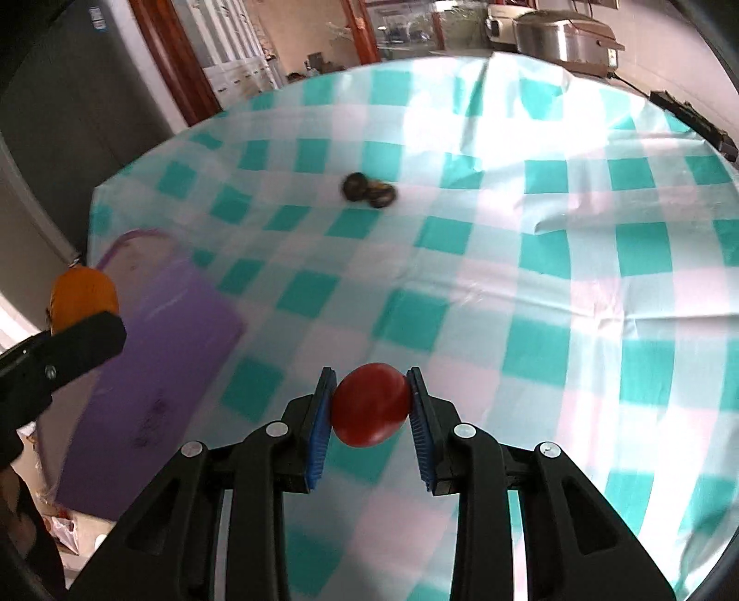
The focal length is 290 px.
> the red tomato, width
0.028 metres
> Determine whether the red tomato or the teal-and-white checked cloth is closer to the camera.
the red tomato
